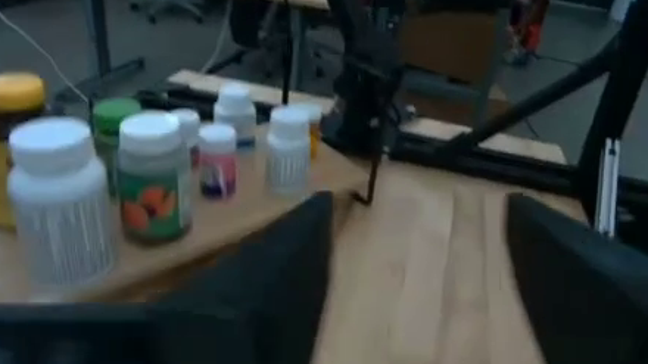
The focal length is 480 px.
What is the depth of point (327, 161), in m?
0.64
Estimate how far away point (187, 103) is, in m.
0.80
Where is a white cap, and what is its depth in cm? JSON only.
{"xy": [49, 143], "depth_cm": 34.0}
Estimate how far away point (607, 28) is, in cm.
531.6
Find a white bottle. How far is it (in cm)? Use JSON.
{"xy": [59, 196], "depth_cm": 34.9}
